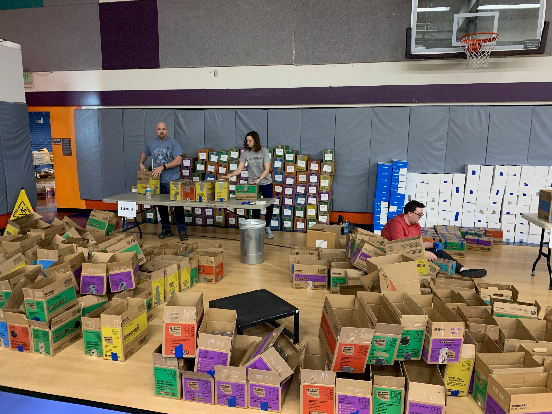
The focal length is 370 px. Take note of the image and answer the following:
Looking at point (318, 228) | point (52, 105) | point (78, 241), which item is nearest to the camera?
point (78, 241)

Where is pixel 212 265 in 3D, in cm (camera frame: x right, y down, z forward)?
(-71, 65, 412)

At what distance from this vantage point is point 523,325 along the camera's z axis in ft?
7.97

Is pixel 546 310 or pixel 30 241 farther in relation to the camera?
pixel 30 241

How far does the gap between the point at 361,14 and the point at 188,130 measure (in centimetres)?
387

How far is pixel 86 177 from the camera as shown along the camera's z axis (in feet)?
26.0

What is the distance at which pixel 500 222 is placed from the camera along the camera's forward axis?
242 inches

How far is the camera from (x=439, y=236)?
541 centimetres

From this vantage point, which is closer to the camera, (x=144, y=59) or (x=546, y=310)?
(x=546, y=310)

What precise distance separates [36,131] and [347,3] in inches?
494

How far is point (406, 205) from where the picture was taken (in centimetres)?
394

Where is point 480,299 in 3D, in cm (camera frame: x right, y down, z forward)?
(157, 72, 283)

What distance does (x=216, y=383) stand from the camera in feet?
7.30

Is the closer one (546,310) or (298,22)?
(546,310)

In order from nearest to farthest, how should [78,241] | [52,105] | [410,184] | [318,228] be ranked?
[78,241]
[318,228]
[410,184]
[52,105]

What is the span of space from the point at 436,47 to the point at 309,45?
2202mm

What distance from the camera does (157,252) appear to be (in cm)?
425

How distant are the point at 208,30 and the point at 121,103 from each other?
2348 mm

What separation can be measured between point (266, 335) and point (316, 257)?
5.33 ft

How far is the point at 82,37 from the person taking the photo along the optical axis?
25.1 ft

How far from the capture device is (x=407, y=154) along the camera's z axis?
6.64m

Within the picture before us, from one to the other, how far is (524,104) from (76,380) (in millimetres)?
7348

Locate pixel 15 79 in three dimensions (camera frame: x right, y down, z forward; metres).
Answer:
(-4.51, -2.22, 6.36)
